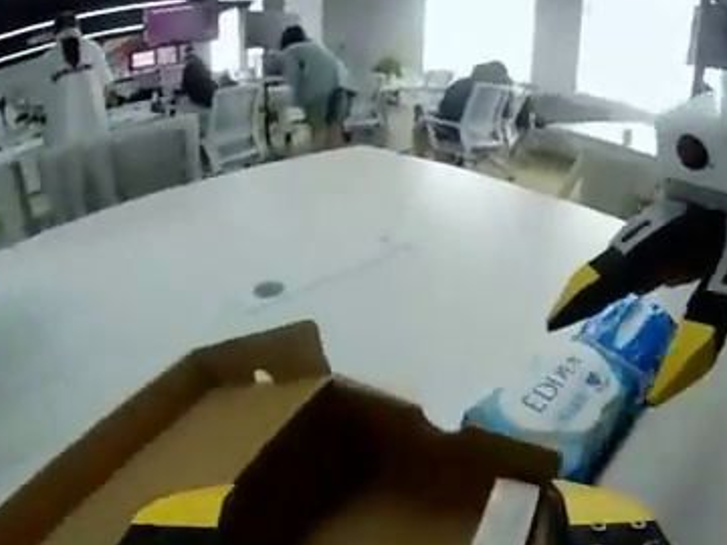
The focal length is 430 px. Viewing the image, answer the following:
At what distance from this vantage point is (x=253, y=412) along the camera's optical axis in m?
0.268

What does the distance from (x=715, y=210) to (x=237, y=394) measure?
0.358m

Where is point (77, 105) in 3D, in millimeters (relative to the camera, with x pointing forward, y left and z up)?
(1870, 1594, 960)

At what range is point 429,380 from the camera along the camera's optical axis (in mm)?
389

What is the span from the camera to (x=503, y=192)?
3.017ft

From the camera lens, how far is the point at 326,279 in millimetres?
558

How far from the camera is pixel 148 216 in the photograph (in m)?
0.795

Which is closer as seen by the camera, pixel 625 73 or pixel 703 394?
pixel 703 394

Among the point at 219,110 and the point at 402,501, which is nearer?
the point at 402,501

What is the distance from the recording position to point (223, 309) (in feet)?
1.629

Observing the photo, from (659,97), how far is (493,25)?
2189mm

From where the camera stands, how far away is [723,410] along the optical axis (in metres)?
0.318

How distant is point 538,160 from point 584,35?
1.679m

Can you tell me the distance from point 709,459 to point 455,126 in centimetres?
321.8

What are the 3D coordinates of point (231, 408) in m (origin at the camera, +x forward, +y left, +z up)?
(0.293, 0.098, -0.098)

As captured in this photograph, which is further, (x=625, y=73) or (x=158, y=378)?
(x=625, y=73)

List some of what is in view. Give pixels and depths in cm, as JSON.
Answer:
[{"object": "white table", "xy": [324, 243], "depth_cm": 66.3}, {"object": "soft blue-and-white wipes pack", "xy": [576, 394], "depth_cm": 27.5}]

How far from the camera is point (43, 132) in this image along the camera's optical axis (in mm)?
1923
